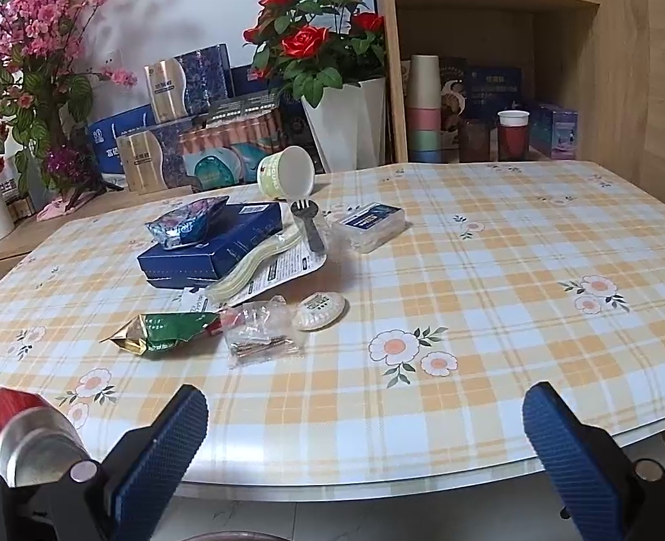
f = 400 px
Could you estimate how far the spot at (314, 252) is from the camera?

In this image, the depth of the spot at (314, 252) is roughly 354 mm.

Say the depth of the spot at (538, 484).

The depth of the spot at (538, 484) is 592 mm.

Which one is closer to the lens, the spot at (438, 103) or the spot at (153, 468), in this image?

Of the spot at (153, 468) and the spot at (438, 103), the one nearer the lens is the spot at (153, 468).

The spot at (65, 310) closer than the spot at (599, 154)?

yep

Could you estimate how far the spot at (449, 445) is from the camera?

From the look of it, the spot at (449, 445) is 221 mm from the camera.

